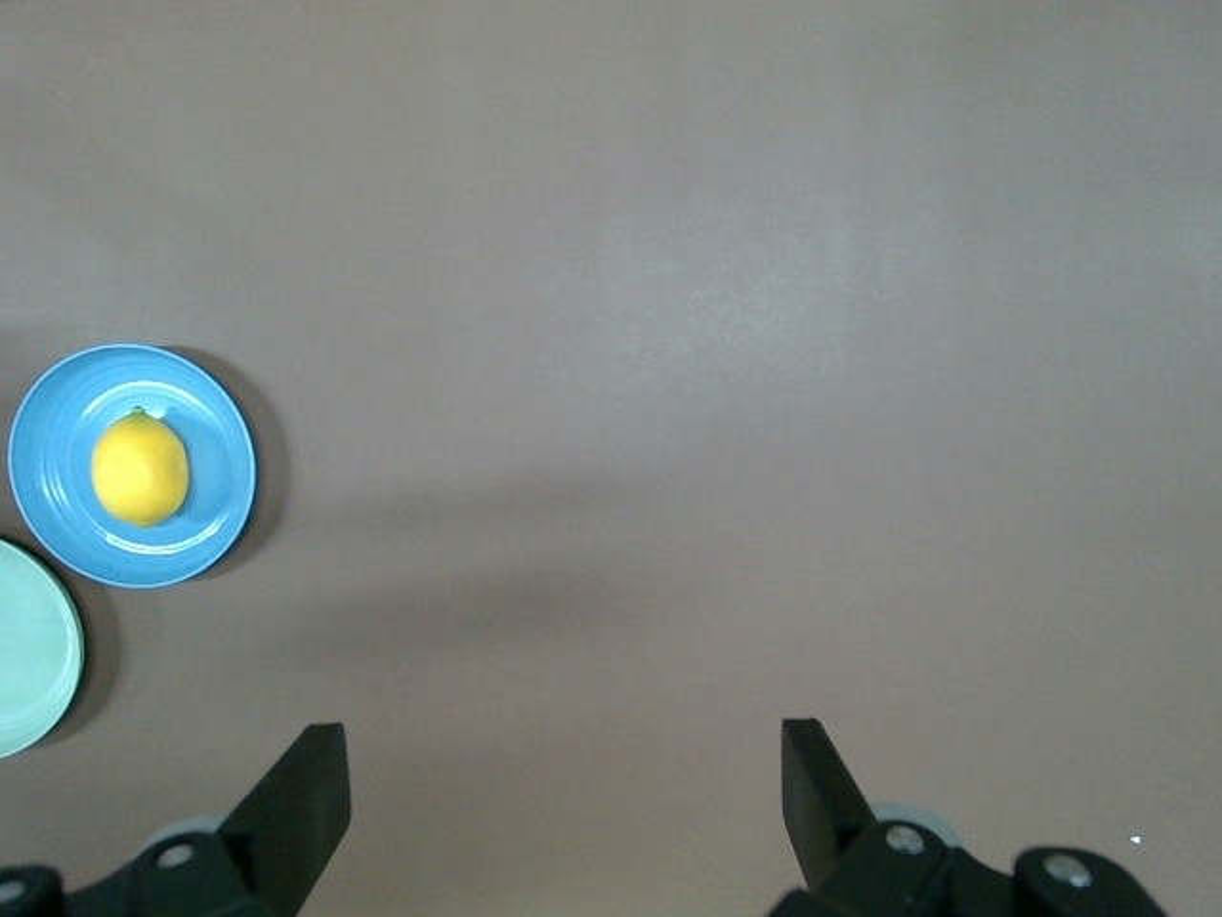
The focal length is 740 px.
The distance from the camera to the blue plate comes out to 0.605 metres.
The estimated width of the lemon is 0.077 metres.
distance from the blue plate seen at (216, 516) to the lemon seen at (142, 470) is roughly 0.071 metres
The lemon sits 0.551 metres from the camera.
